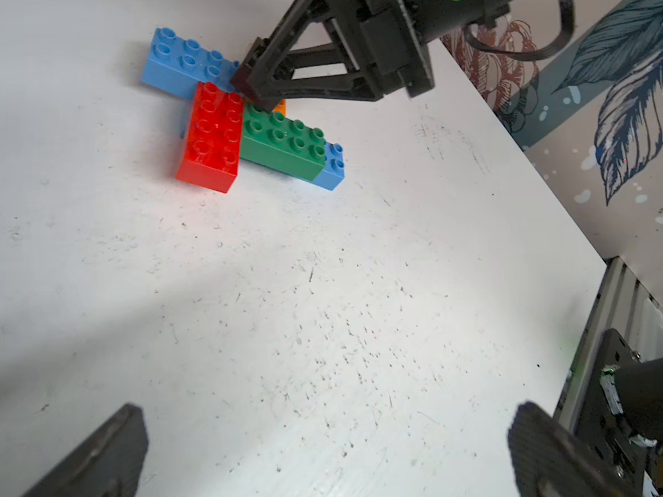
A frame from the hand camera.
(1) What's the left/right, up/down, in/out move that gets the jaws onto the blue brick at <180, 63> in centimetres? No need to be exact.
Solution: 9 cm left, 5 cm up and 19 cm forward.
